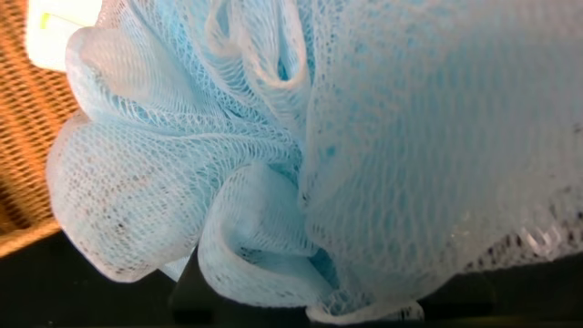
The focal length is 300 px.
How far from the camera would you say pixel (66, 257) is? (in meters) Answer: Approx. 0.272 m.
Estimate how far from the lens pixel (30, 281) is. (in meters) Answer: Approx. 0.271 m.
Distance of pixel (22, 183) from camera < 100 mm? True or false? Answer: False.
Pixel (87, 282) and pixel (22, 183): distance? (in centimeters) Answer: Approx. 10.7 cm.
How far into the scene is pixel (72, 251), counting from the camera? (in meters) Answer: Approx. 0.272 m.
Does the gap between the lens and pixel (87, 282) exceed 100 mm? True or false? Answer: True.
